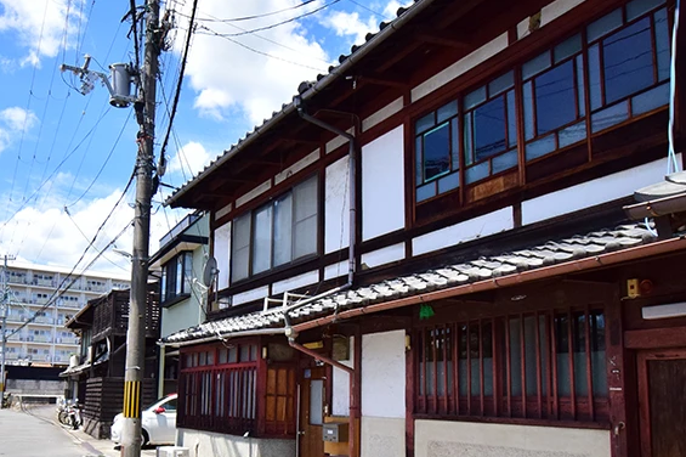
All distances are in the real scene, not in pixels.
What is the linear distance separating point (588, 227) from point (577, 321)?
89 centimetres

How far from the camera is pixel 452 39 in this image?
27.4ft

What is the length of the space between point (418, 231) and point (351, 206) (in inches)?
62.4

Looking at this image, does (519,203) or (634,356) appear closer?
(634,356)

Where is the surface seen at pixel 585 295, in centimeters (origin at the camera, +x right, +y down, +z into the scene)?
(215, 65, 627)

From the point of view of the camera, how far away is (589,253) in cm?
528

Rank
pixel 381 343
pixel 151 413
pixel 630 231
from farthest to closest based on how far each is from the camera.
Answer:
1. pixel 151 413
2. pixel 381 343
3. pixel 630 231

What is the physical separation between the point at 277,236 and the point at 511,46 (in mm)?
5758

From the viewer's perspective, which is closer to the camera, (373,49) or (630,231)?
(630,231)

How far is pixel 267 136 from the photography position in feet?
37.8

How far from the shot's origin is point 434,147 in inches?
346

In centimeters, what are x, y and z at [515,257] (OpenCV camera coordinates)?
(150, 29, 616)

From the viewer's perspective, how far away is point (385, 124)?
9.68m

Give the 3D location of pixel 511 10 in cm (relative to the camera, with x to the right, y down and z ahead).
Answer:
(177, -235, 789)

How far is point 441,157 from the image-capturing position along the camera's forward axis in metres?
8.64

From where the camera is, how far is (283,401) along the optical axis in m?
10.9

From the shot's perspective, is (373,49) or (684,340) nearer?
(684,340)

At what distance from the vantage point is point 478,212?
784cm

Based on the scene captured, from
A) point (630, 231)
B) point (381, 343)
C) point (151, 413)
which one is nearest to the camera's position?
point (630, 231)

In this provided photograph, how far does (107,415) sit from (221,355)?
42.3ft

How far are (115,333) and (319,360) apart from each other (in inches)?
598

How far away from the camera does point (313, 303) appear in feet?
30.6

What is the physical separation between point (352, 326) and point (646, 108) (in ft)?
14.6
